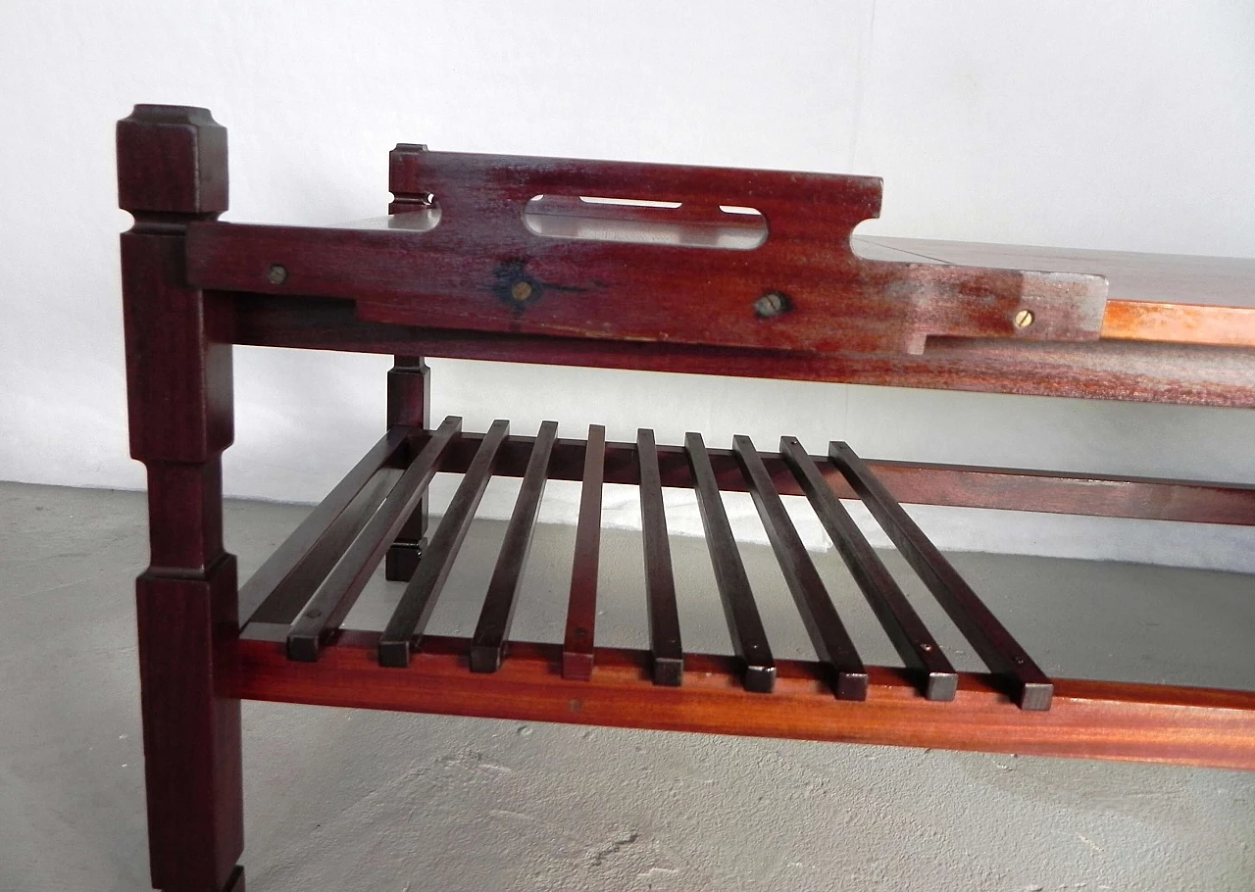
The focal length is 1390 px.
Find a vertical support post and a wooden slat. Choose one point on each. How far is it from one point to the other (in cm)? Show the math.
Vertical support post: pixel (417, 417), depth ≈ 113.0 cm
Wooden slat: pixel (949, 586), depth ≈ 77.8 cm
Difference across the image ≈ 36.4 cm
Depth difference = 113.0 - 77.8 = 35.2 cm
Distance = sqrt(difference across the image^2 + depth difference^2) = sqrt(36.4^2 + 35.2^2) = 50.6 cm
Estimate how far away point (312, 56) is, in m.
1.308
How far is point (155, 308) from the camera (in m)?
0.646
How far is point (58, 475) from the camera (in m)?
1.453
